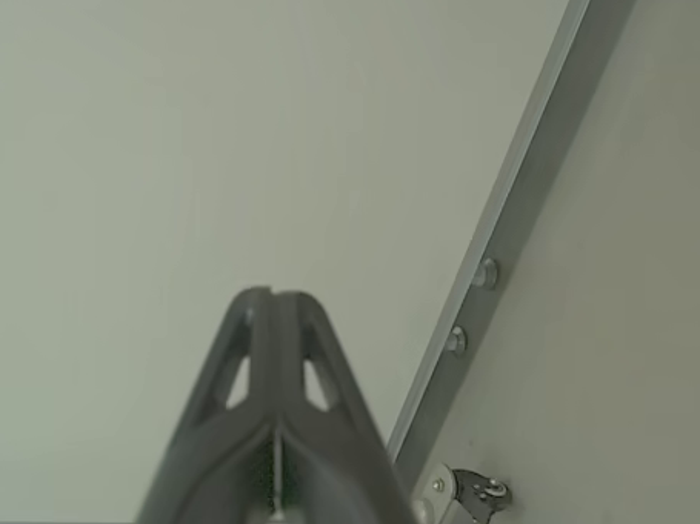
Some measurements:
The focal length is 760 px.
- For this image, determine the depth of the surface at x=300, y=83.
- I'd say 25.7 in.
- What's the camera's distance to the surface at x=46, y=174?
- Its depth is about 25.3 in.
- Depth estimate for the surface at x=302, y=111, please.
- 26.3 in, roughly.
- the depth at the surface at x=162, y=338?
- Maybe 30.3 in.
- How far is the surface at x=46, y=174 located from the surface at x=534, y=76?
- Just about 17.5 in.
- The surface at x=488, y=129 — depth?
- It's 28.3 in away.
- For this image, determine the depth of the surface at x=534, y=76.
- 27.5 in from the camera.
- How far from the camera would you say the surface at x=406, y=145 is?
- The camera is 27.9 in from the surface at x=406, y=145.
